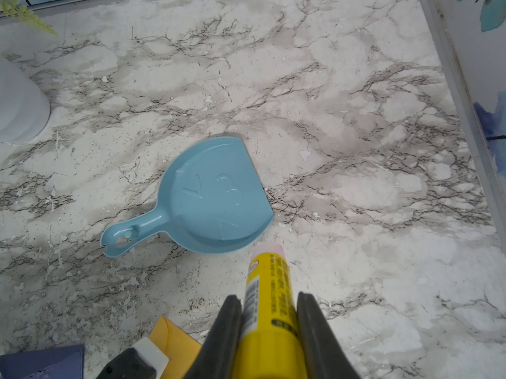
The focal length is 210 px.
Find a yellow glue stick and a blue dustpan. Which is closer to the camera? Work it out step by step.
Yellow glue stick: at (269, 357), depth ≈ 6.0 cm
Blue dustpan: at (212, 211), depth ≈ 28.9 cm
Comparison: 6.0 < 28.9
Answer: yellow glue stick
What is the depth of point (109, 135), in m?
0.33
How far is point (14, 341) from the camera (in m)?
0.28
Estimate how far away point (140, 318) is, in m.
0.27
